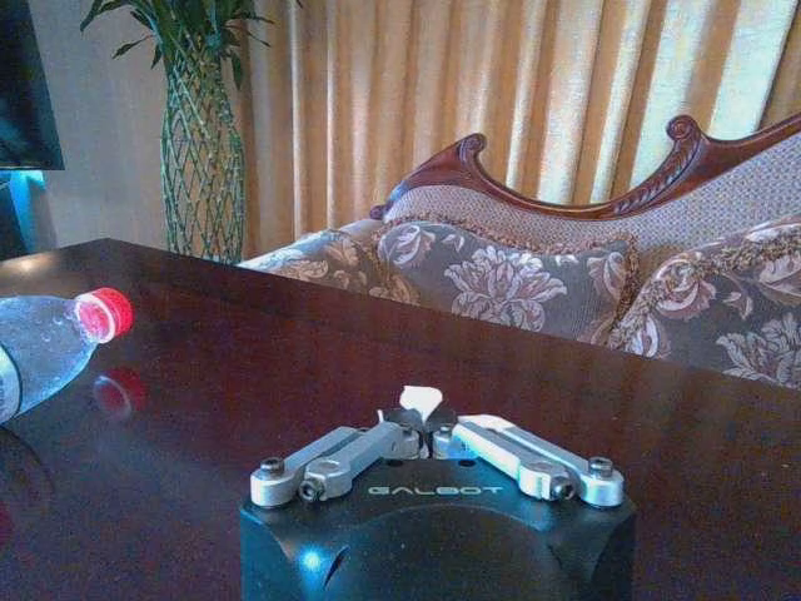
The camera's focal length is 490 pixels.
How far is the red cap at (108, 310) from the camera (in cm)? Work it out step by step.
True size ≈ 3.2 cm
Opposite edges: (82, 324), (128, 301)
Size in pixels = √((128 - 82)² + (324 - 301)²) = 51 px
Distance = focal length · true size / size in pixels = 490 · 3.2 / 51 = 30.7 cm
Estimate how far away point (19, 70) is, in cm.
175.2
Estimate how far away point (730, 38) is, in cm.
157.0
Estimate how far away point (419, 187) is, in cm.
159.9
